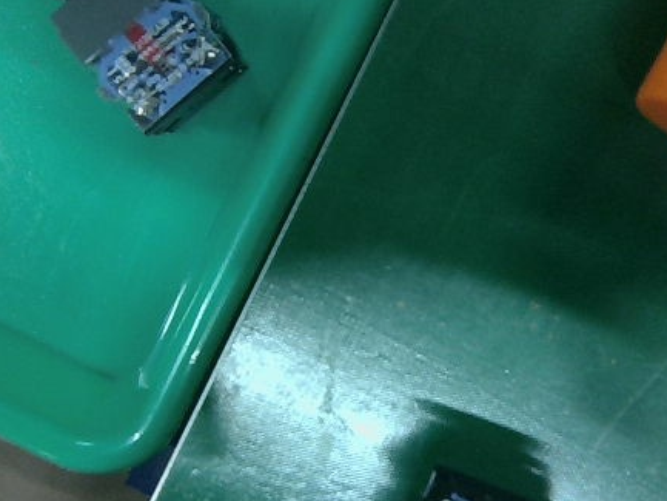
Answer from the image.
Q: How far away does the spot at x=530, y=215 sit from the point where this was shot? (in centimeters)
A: 15.5 cm
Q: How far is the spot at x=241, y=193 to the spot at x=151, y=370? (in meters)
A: 0.066 m
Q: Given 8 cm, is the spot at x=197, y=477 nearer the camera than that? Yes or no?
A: No
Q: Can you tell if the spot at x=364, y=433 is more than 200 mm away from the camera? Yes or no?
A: No
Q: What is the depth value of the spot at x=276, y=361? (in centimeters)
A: 16.6 cm
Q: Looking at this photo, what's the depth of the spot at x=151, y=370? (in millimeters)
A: 235 mm
